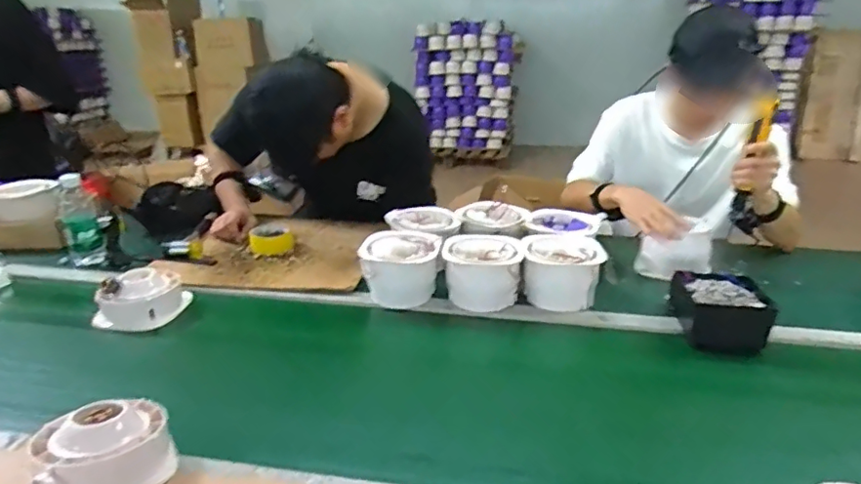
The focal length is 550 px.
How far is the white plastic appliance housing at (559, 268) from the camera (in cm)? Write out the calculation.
Edges: (523, 261), (607, 260)
Actual size ≈ 15.4 cm
Apparent size = √((607 - 523)² + (261 - 260)²) = 84 px
Depth = focal length × actual size / apparent size = 550 × 15.4 / 84 = 100.8 cm
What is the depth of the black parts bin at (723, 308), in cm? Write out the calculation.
Edges: (670, 311), (778, 311)
Actual size ≈ 17.4 cm
Apparent size = 778 - 670 = 108 px
Depth = focal length × actual size / apparent size = 550 × 17.4 / 108 = 88.6 cm
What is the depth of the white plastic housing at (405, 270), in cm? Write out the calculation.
Edges: (357, 252), (440, 252)
Actual size ≈ 15.4 cm
Apparent size = 440 - 357 = 83 px
Depth = focal length × actual size / apparent size = 550 × 15.4 / 83 = 102.0 cm
